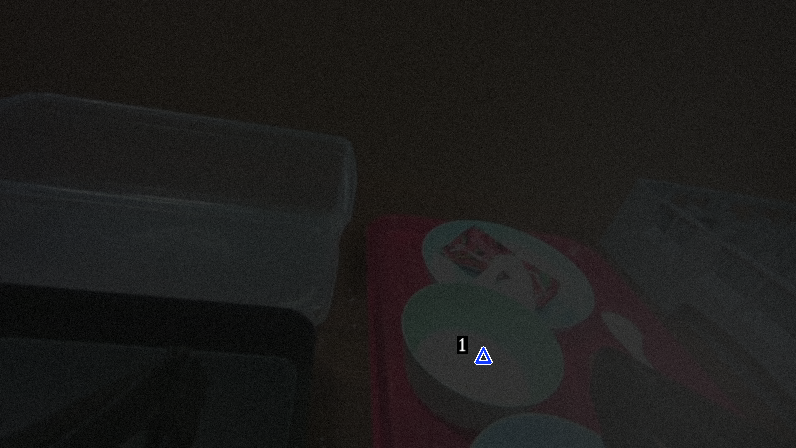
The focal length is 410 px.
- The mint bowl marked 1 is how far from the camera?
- 333 mm
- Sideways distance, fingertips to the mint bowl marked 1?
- Right 70 mm
